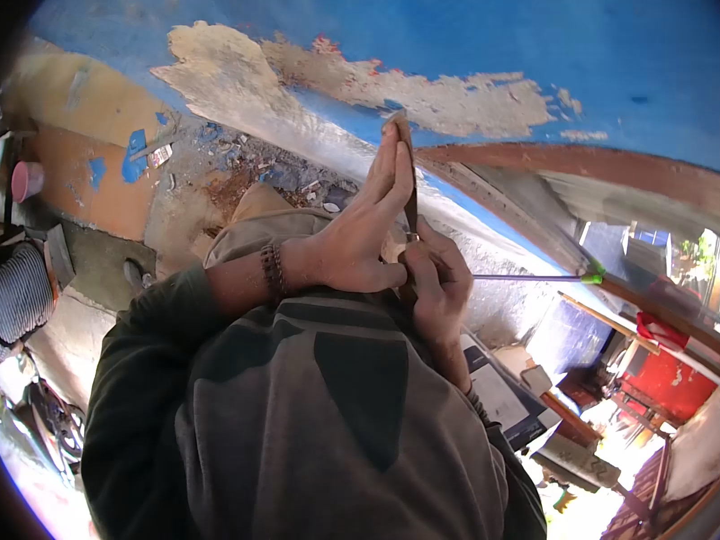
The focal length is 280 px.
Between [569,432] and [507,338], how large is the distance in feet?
2.976

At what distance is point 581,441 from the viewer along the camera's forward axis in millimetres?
1055

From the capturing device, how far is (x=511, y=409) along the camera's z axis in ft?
3.252

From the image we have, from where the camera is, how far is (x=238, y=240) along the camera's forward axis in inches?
15.59

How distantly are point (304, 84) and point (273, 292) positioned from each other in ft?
0.680

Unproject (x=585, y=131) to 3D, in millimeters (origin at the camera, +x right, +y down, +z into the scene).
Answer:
(121, -75, 99)

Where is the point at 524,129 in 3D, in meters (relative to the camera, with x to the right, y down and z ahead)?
(0.107, -0.092, 0.141)

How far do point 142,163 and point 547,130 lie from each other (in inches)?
53.70

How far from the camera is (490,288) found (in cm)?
159.4

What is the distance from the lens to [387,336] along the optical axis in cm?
24.4

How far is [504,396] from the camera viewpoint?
42.14 inches

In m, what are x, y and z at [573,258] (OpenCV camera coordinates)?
(0.548, -0.025, 0.562)

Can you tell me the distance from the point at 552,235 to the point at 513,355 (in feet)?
5.407

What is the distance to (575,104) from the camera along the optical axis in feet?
0.280

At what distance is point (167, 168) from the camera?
912 mm

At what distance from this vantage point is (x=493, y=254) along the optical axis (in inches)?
58.68
